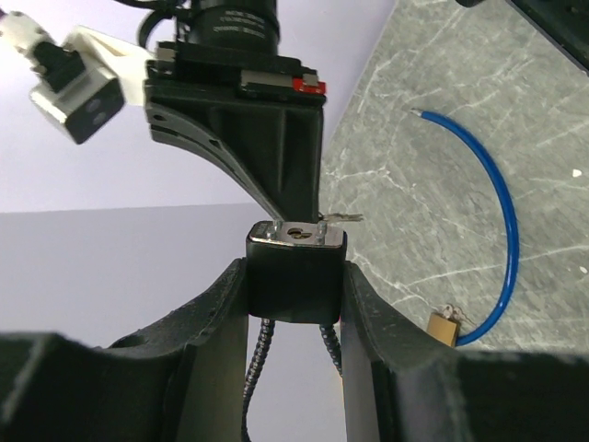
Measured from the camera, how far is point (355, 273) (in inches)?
5.05

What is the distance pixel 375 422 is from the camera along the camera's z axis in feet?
0.21

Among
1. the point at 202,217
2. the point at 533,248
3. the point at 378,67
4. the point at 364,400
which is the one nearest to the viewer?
the point at 364,400

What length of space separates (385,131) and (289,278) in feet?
2.10

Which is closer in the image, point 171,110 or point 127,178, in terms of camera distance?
point 171,110

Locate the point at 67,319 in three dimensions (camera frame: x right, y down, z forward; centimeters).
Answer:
(-43.2, 18.9, 77.7)

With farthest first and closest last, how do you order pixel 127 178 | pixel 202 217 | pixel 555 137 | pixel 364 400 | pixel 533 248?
pixel 202 217
pixel 127 178
pixel 533 248
pixel 555 137
pixel 364 400

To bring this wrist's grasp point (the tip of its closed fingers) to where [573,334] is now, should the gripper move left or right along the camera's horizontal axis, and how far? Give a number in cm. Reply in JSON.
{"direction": "right", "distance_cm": 31.5}

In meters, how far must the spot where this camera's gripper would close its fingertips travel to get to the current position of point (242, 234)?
0.88

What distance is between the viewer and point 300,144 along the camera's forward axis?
243 millimetres

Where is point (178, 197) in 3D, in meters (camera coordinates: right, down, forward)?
(-0.280, -0.057, 0.979)

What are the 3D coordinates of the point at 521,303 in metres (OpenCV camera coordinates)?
(0.289, 0.105, 0.487)

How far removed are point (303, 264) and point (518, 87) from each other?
1.562 ft

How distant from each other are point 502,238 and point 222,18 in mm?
442

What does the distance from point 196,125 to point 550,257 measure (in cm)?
43.3

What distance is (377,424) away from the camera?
0.202 feet

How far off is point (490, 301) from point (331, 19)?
54.5cm

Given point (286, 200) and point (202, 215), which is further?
point (202, 215)

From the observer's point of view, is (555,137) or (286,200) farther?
(555,137)

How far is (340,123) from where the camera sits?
0.86 meters

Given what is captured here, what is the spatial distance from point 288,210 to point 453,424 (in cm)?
20.6

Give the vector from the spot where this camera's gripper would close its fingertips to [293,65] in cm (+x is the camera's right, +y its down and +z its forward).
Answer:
(-0.3, -10.7, 8.0)

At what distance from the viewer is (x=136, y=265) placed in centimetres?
88.3

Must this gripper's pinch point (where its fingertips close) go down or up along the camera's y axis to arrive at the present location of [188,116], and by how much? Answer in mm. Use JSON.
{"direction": "up", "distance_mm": 75}

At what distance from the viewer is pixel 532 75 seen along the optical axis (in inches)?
18.00

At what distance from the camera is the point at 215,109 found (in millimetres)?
224

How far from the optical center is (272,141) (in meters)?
0.24
